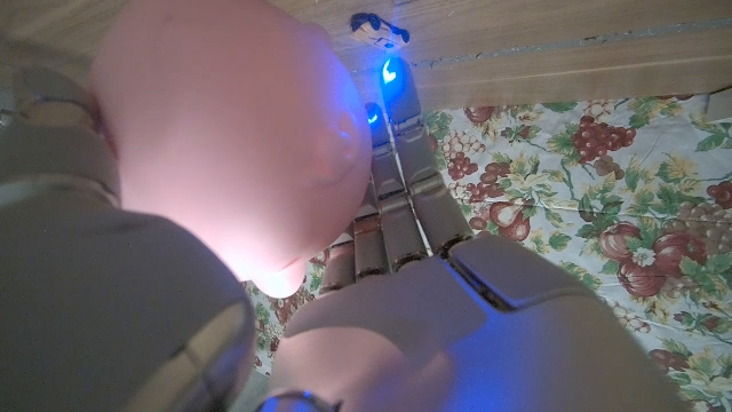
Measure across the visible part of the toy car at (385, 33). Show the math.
Physical size ≈ 6.8 cm
Endpoints: (349, 21), (408, 41)
Size in pixels = √((408 − 349)² + (41 − 21)²) = 62 px
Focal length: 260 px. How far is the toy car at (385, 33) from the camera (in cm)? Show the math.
Depth = focal length × physical size / size in pixels = 260 × 6.8 / 62 = 28.5 cm
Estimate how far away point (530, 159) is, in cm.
53.3
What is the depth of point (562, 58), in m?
0.33
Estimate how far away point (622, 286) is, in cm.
48.3
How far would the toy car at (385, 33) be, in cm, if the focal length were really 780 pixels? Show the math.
Depth = focal length × physical size / size in pixels = 780 × 6.8 / 62 = 85.5 cm
